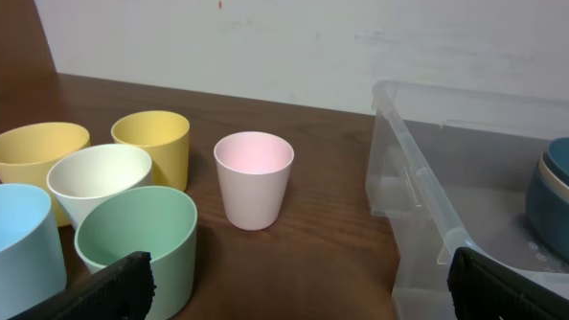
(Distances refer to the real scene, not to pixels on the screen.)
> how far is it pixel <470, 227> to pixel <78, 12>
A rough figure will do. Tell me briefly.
About 0.75 m, straight-line.
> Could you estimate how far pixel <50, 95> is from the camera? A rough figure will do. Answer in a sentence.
That's 0.57 m.
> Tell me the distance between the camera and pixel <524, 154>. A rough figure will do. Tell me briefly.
Depth: 0.38 m.
